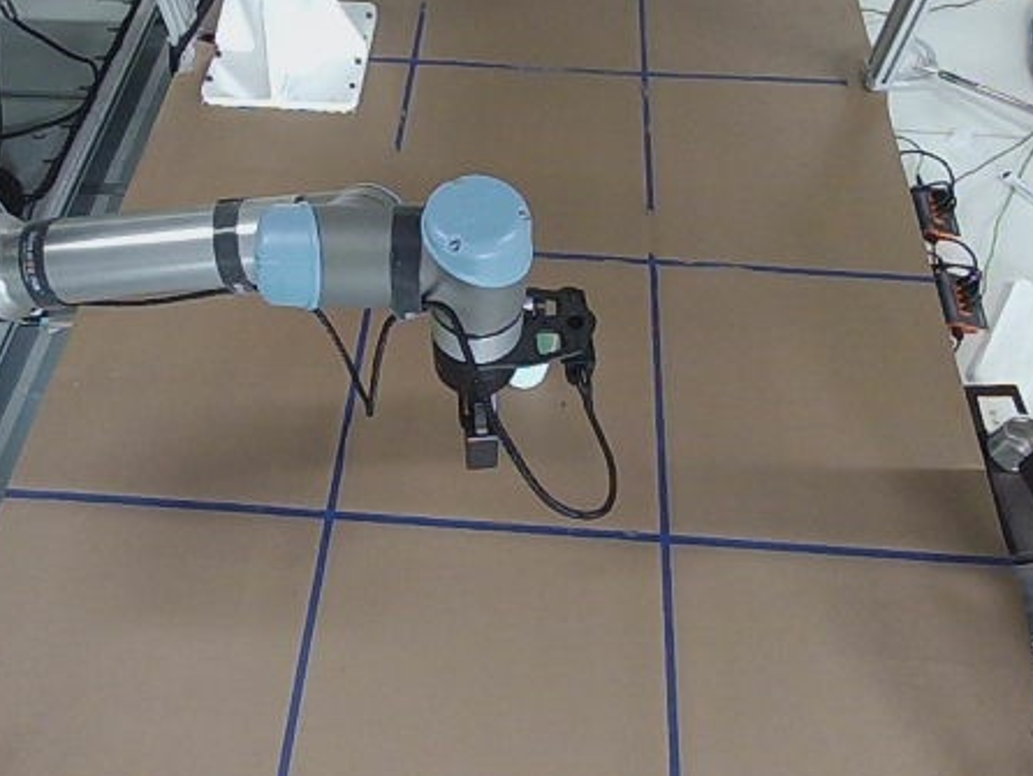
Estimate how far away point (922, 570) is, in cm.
98.7
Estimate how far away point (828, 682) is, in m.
0.920
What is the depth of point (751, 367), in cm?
114.4
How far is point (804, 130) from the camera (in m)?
1.397
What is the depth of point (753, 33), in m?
1.531
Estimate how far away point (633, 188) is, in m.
1.320
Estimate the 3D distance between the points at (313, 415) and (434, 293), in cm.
56.3
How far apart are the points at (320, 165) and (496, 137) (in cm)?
28.4
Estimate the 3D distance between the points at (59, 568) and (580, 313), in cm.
70.3
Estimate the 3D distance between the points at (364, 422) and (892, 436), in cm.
67.1
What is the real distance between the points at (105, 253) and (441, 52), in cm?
90.3
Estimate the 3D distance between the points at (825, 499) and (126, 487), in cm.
85.0
